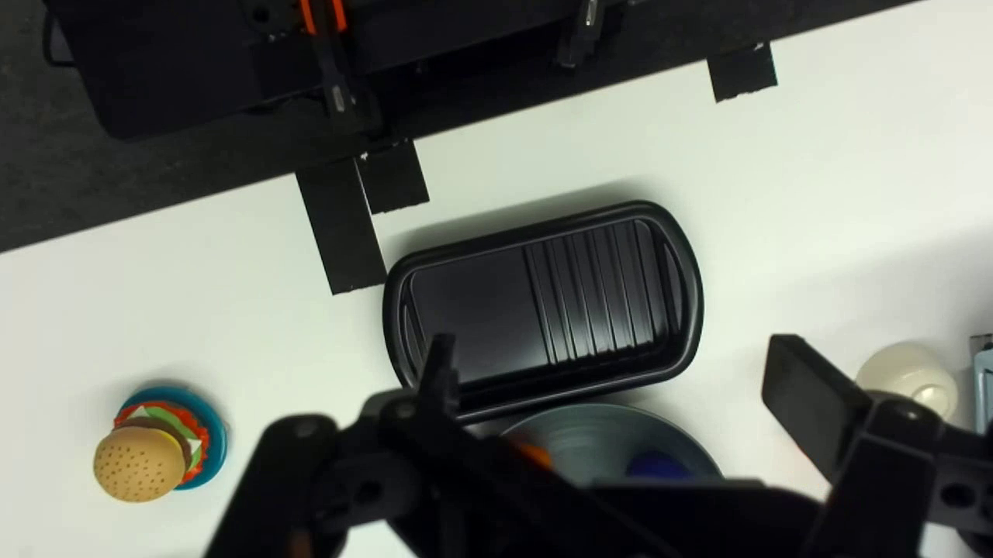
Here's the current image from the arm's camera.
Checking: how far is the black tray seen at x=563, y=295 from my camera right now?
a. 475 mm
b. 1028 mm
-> a
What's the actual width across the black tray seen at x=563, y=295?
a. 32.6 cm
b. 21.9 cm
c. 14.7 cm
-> c
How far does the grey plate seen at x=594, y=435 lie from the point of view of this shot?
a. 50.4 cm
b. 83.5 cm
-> a
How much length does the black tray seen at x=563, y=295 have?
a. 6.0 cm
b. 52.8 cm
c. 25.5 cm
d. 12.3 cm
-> c
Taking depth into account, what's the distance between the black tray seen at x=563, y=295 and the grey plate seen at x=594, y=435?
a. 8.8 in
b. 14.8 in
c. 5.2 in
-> c
